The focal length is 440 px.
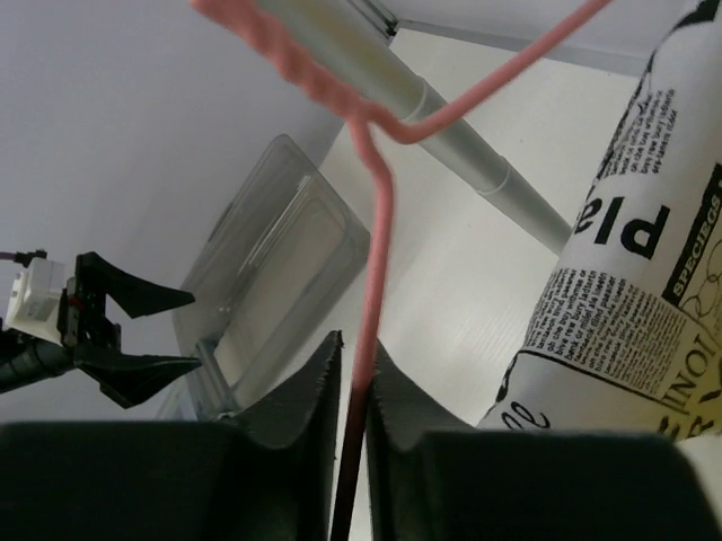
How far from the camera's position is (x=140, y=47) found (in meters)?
0.63

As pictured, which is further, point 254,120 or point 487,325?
point 254,120

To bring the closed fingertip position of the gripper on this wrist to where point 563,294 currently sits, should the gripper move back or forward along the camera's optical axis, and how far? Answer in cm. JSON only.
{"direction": "forward", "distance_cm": 3.0}

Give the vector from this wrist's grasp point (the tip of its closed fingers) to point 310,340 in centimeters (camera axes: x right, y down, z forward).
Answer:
(-7.5, 8.4, 54.4)

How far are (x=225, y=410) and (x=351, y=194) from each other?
414 mm

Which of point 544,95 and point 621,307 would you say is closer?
point 621,307

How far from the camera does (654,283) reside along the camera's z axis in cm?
16.8

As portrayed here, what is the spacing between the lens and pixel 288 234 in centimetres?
81.0

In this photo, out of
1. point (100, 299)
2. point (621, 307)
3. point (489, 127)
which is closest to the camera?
point (621, 307)

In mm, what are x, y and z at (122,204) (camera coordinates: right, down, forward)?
(-394, -115, 724)

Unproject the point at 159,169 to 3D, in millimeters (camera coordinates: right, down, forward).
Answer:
(-333, -173, 726)

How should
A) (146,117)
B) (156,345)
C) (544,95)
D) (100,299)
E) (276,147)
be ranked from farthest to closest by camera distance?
(156,345), (276,147), (146,117), (544,95), (100,299)

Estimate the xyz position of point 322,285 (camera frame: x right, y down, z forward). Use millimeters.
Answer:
(-54, 16, 620)

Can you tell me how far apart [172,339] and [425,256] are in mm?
602

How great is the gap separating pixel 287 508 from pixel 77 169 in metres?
0.77

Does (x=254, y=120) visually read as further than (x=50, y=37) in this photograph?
Yes

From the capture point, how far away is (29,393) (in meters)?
0.81

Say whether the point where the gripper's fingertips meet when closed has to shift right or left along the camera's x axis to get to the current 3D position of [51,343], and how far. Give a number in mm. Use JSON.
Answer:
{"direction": "left", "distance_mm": 289}

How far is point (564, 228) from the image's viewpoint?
0.32 meters

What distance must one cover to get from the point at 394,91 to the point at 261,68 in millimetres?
646

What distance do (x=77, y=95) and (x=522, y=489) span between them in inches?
30.08

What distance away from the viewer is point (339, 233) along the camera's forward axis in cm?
71.3

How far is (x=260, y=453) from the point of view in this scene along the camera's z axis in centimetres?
3.3

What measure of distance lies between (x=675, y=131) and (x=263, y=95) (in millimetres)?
693

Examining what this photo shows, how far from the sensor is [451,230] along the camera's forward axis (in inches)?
22.14

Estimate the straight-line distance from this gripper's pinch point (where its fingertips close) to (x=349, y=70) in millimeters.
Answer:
91

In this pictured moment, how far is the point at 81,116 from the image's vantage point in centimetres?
63.2
